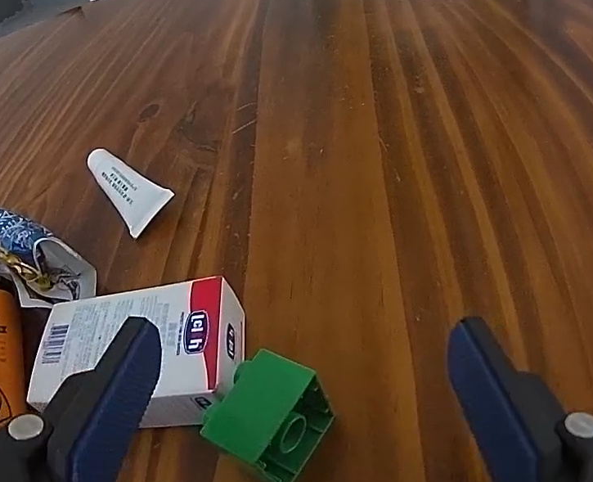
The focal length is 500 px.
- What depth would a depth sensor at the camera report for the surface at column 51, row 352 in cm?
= 16.7
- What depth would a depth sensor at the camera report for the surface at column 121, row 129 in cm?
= 32.9
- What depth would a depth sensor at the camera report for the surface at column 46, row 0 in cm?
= 167.6
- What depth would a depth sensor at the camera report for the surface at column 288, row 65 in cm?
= 33.5
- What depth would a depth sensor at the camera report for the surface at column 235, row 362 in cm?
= 16.5
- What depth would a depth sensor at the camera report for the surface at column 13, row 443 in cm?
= 6.9
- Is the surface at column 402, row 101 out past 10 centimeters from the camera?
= yes
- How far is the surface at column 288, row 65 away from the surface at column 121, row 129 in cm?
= 12.4
